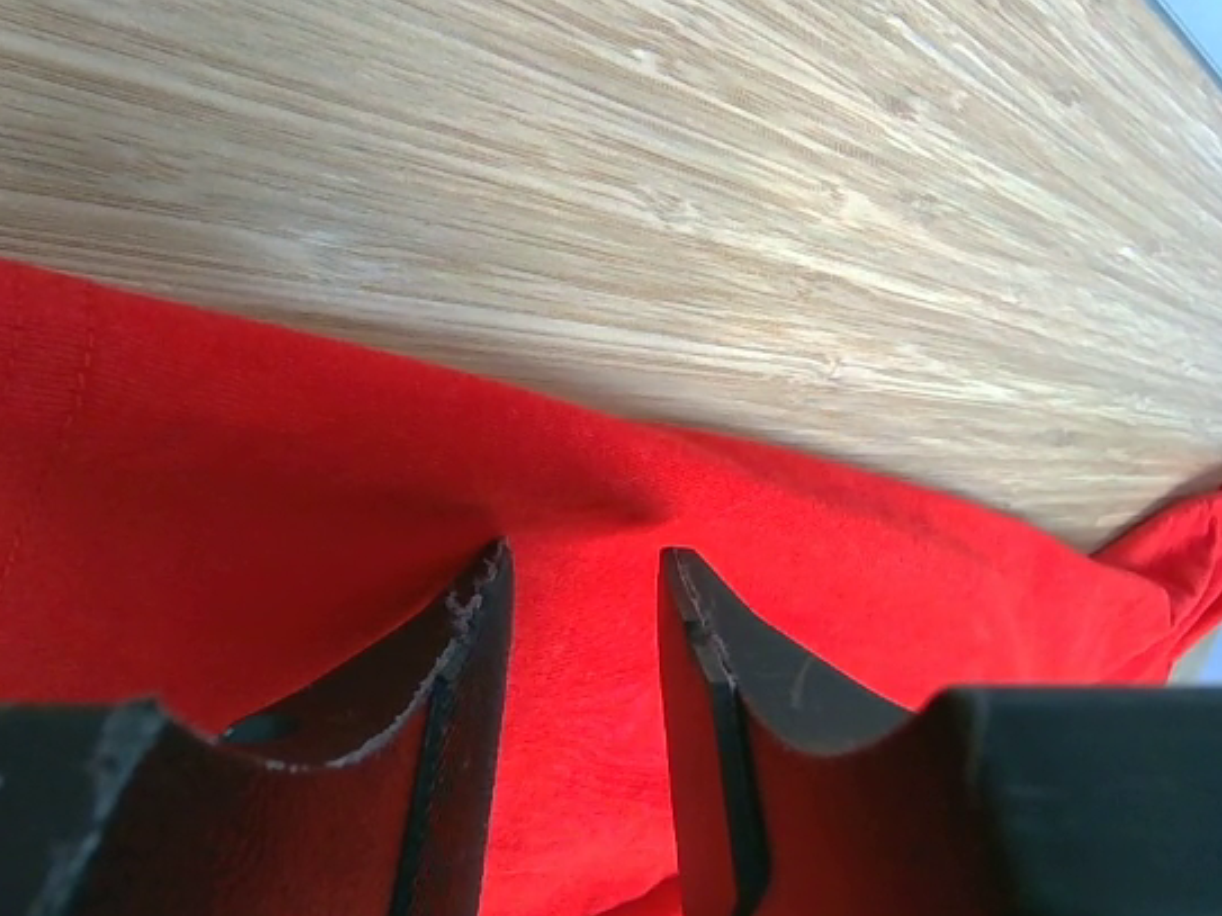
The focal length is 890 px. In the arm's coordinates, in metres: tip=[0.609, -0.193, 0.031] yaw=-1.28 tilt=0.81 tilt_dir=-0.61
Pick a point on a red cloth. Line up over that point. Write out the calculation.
Red cloth: pixel (147, 496)
Where the gripper would land: (569, 547)
Gap right in the picture: about -0.062 m
Gap up in the picture: about 0.029 m
Picture right, in the arm's axes = (cos(yaw), sin(yaw)) = (cos(-1.28), sin(-1.28)) = (0.287, -0.958)
Picture up, in the arm's axes = (-sin(yaw), cos(yaw)) = (0.958, 0.287)
Move = gap right * picture right + gap up * picture up = -0.062 * (0.287, -0.958) + 0.029 * (0.958, 0.287) = (0.010, 0.068) m
Target = tip + move = (0.609, -0.193) + (0.010, 0.068) = (0.619, -0.125) m
Distance to move = sqrt(0.010^2 + 0.068^2) = 0.069 m
Lined up already (within 0.02 m)? 0.069 >= 0.02, so no
